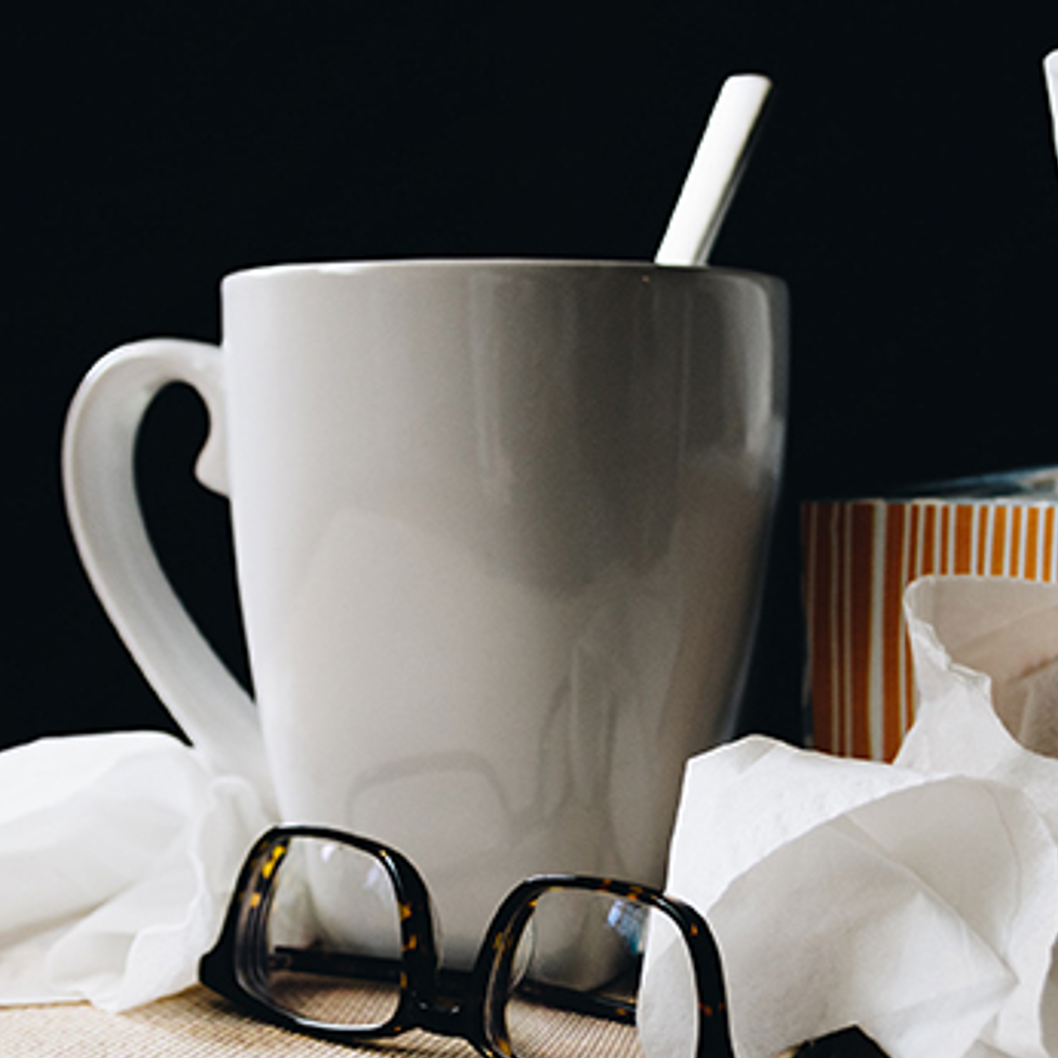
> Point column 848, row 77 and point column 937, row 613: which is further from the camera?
point column 848, row 77
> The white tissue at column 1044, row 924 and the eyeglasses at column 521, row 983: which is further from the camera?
the eyeglasses
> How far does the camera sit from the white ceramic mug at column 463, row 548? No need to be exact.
roughly 44 centimeters
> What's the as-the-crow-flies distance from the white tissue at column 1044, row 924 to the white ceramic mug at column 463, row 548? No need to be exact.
roughly 13 centimeters
